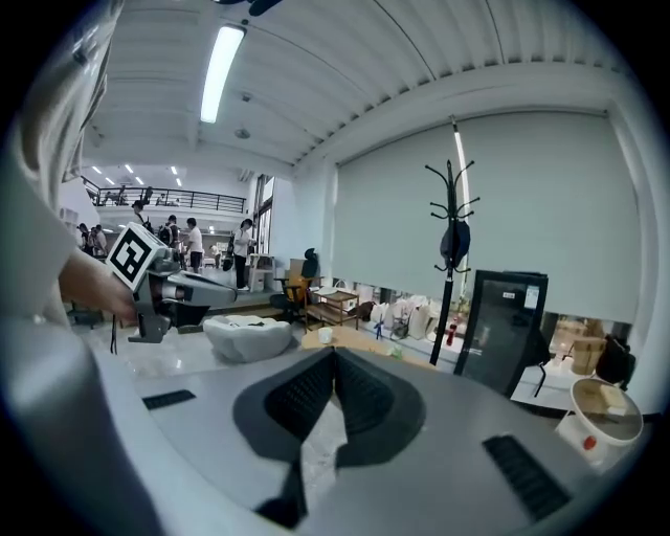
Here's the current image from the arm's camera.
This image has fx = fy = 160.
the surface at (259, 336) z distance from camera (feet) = 4.2
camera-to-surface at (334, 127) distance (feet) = 6.0
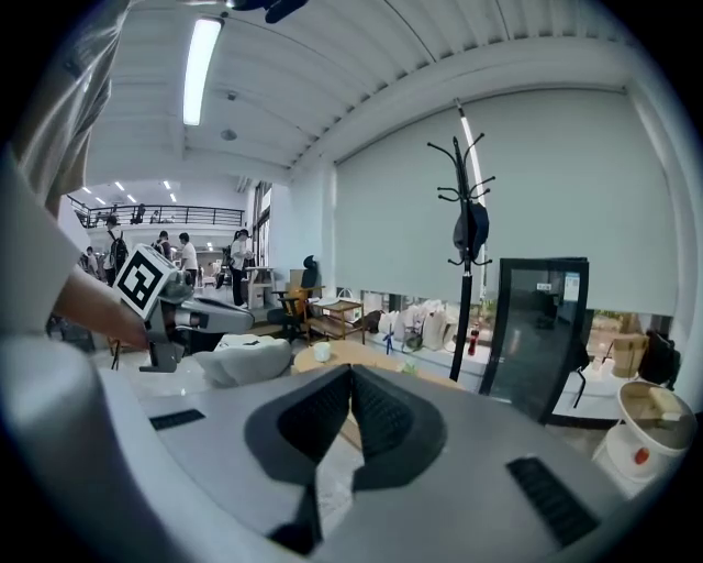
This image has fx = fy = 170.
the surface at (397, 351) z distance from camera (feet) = 4.6
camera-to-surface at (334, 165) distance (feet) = 7.2
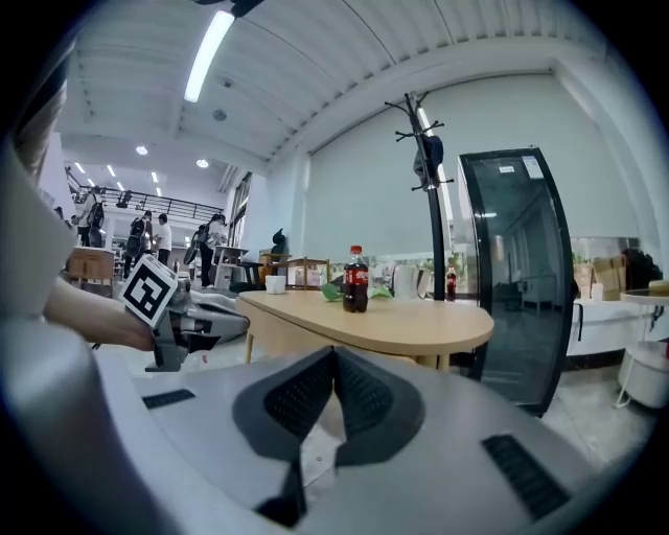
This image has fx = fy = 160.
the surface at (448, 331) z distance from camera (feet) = 0.7
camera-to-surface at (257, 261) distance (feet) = 9.1
